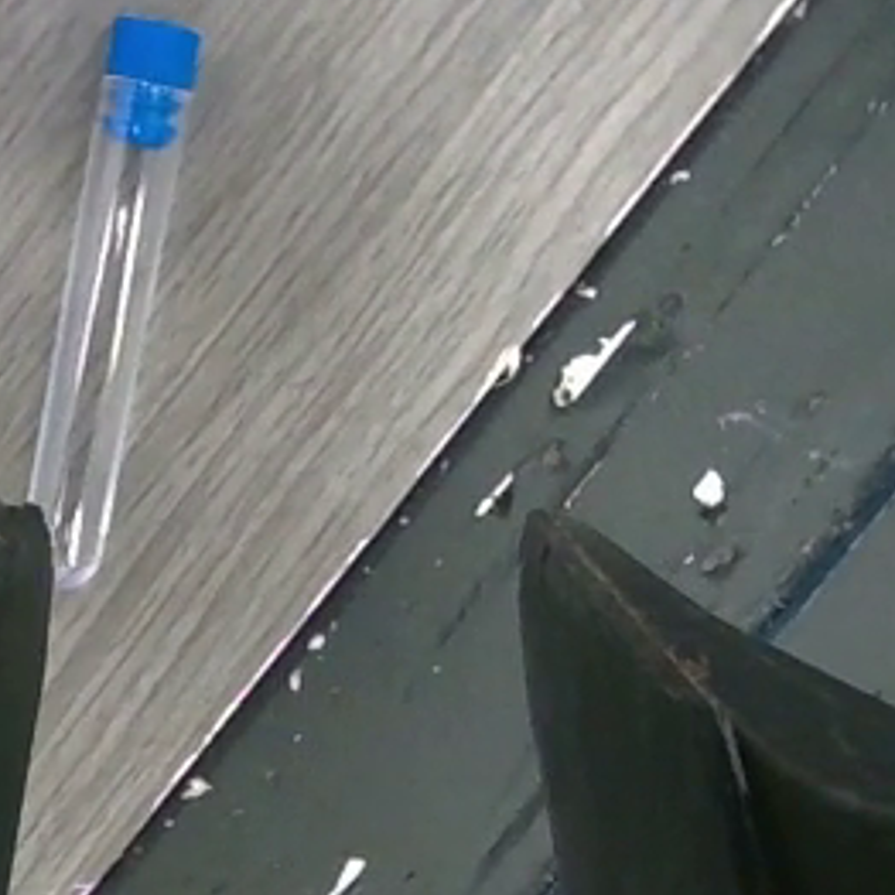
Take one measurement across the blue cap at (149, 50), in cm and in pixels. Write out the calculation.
Real size ~ 1.2 cm
Opposite edges: (109, 44), (197, 59)
Apparent size = sqrt((197 - 109)**2 + (59 - 44)**2) = 89 px
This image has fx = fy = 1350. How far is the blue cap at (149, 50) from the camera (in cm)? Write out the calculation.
Depth = focal length * real size / apparent size = 1350 * 1.2 / 89 = 18.2 cm
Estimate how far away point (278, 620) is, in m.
0.211
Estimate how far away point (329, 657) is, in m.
0.213
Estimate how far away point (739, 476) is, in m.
0.213
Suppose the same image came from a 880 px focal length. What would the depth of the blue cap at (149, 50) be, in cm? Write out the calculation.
Depth = focal length * real size / apparent size = 880 * 1.2 / 89 = 11.9 cm
